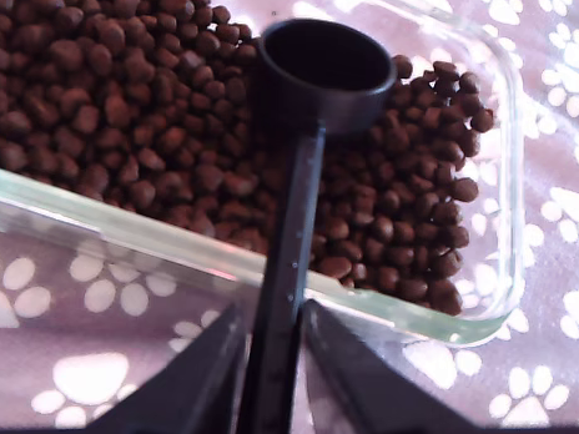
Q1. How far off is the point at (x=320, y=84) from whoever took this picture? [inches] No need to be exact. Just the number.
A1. 8

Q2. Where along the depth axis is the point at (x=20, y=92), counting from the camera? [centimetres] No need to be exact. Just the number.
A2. 16

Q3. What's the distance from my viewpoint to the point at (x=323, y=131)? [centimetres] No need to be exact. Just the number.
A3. 17

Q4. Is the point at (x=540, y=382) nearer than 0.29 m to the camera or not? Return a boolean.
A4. True

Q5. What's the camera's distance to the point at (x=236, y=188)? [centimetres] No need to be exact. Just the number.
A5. 18

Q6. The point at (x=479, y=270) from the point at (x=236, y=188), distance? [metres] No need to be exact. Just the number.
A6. 0.12

